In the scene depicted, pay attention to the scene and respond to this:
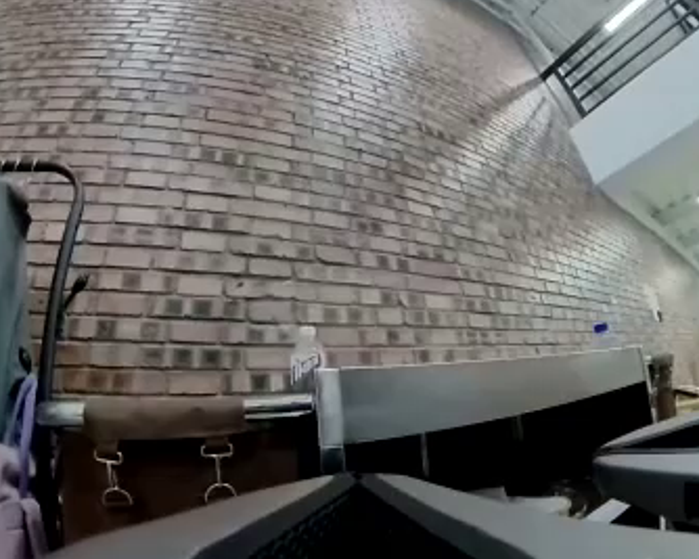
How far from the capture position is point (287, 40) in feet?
4.395

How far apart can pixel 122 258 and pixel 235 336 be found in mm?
352

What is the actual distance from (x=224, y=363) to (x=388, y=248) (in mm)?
623

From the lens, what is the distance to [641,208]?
2.582m

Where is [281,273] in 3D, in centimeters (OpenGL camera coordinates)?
(-18.6, 1.9, -85.7)

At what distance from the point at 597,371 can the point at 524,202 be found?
1398 millimetres

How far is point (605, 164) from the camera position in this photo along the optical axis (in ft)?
7.623

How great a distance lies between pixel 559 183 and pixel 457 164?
1.117 metres

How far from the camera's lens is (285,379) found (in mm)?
742

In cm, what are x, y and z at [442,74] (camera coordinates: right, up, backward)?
(58.1, 133.2, -184.2)

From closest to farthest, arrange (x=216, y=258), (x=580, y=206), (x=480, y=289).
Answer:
(x=216, y=258) < (x=480, y=289) < (x=580, y=206)

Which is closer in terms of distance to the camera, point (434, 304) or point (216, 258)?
point (216, 258)

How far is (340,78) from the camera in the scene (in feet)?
4.448

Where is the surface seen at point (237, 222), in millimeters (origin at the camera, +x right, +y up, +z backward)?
(-313, 163, -867)

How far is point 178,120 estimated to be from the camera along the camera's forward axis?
0.929m

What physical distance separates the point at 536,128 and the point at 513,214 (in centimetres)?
128.3

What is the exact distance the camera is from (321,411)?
292 millimetres

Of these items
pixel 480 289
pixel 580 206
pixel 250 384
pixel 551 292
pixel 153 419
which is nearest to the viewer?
pixel 153 419

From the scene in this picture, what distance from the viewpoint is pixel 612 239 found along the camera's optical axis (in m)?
2.122

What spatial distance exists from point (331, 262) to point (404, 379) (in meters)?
0.634

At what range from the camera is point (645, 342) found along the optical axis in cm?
182.9

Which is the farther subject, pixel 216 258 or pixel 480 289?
pixel 480 289

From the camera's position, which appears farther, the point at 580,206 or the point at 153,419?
the point at 580,206
